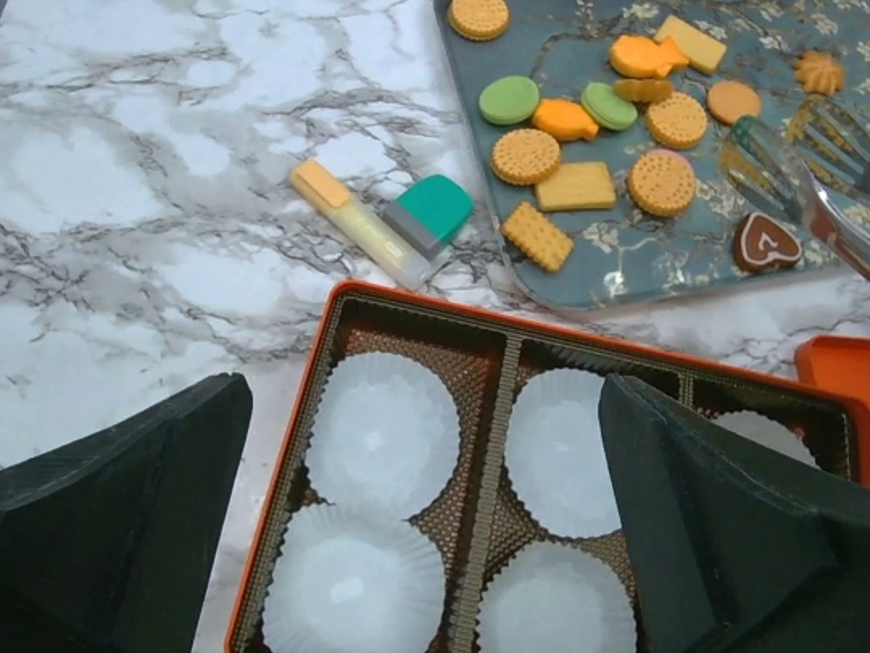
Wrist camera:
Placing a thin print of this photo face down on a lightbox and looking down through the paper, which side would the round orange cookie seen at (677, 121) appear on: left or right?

Left

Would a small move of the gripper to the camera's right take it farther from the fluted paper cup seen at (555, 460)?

No

